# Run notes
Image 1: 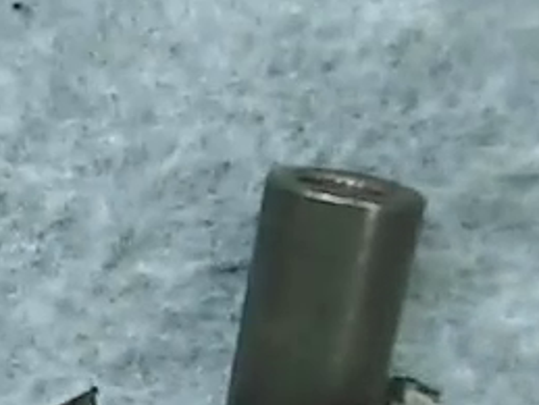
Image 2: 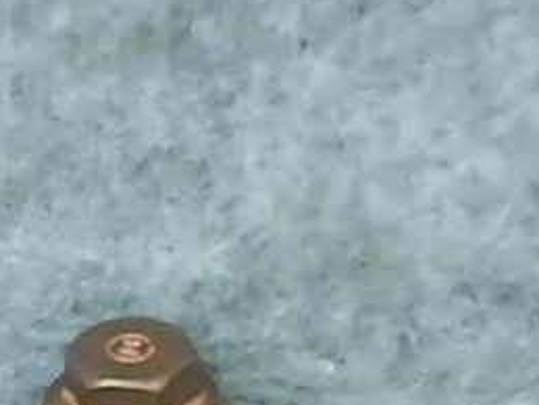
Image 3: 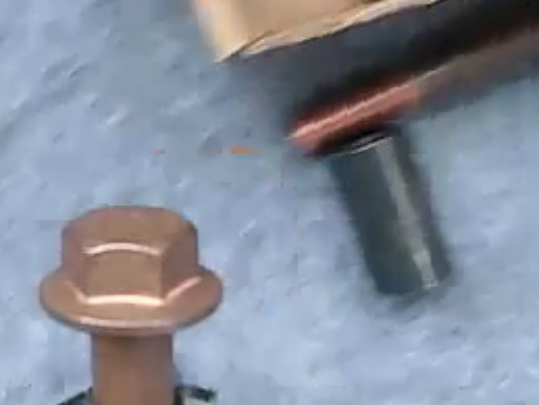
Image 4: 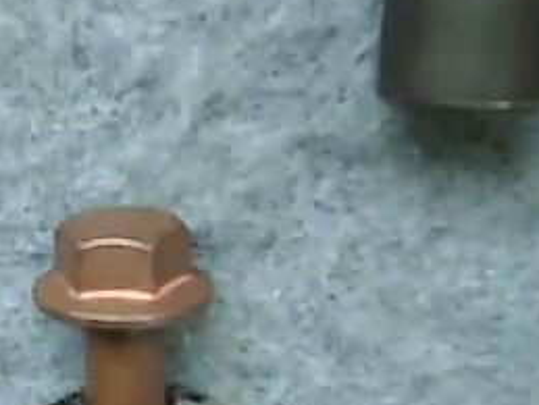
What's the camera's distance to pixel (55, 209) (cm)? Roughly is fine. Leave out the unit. 11
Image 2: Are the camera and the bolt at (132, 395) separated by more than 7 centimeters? Yes
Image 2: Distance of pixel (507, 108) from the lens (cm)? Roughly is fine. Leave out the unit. 10
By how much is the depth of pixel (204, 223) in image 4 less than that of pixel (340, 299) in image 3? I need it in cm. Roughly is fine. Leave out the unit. 11
